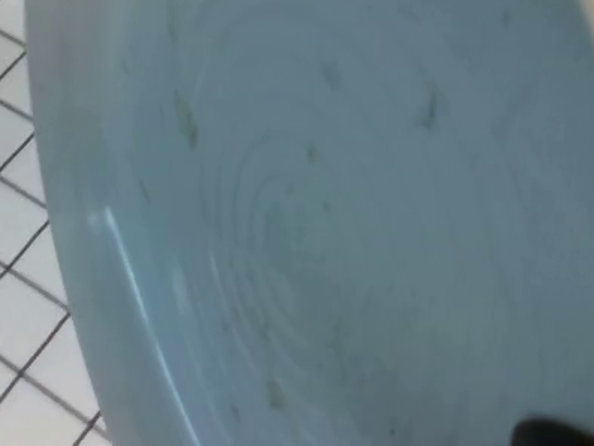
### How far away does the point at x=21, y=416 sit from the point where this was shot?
Its depth is about 43.7 cm.

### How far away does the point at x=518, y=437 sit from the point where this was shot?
Its depth is about 11.2 cm.

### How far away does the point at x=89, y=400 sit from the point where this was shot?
Its depth is about 43.5 cm.

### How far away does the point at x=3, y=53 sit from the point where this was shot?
Its depth is about 54.9 cm.

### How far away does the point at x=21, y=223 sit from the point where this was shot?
Its depth is about 48.9 cm.

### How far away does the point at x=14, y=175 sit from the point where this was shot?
Its depth is about 50.6 cm.

